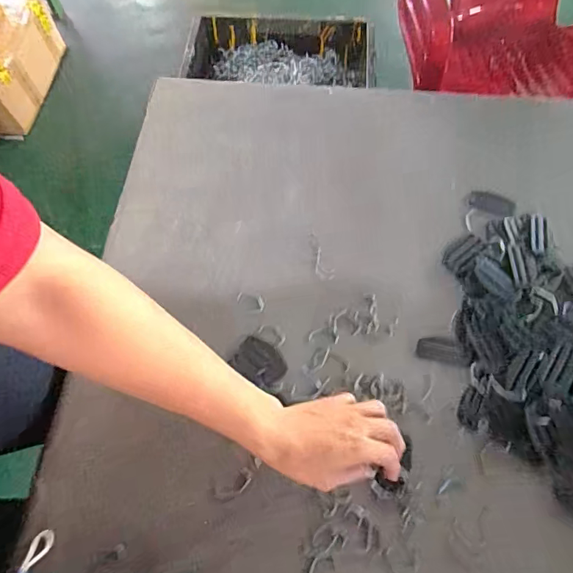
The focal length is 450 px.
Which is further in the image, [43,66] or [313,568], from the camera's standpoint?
[43,66]

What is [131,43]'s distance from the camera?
1.783 m

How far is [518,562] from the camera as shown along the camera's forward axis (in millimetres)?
425

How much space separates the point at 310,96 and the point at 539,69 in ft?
2.276

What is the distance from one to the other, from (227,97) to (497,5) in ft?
2.439

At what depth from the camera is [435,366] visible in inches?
19.91

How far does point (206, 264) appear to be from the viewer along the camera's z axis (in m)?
0.564

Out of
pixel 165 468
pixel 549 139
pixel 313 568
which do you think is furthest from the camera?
pixel 549 139

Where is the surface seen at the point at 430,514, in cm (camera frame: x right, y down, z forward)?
(14.1, 22.3, 44.4)

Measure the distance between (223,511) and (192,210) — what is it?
14.26 inches

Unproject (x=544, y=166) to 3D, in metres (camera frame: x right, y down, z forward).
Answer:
(0.356, -0.165, 0.626)

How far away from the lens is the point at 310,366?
0.509 m

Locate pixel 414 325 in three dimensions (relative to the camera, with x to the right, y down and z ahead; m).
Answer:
(0.149, 0.045, 0.528)

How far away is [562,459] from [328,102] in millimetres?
539

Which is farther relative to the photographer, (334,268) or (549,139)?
(549,139)

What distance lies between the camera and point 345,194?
586 millimetres

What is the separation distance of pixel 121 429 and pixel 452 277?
0.415 meters

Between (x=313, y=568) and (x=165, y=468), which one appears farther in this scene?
(x=165, y=468)

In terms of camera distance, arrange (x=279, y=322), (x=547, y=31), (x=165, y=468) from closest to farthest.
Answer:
(x=165, y=468) < (x=279, y=322) < (x=547, y=31)

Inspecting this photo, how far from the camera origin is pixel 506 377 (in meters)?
0.488

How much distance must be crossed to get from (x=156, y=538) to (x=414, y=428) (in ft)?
0.926

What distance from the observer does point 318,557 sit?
433 mm

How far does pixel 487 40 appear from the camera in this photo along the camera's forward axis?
1.042m
